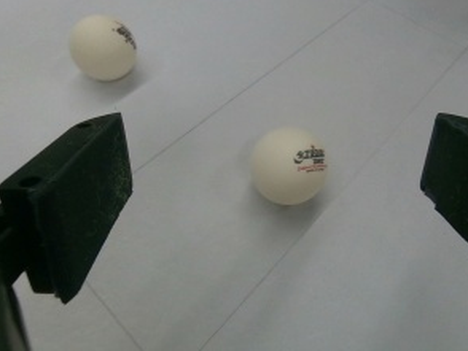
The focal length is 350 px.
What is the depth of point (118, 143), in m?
0.091
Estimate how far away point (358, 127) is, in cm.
22.2
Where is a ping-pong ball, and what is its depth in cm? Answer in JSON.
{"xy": [104, 48], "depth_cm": 20.4}
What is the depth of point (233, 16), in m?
0.278
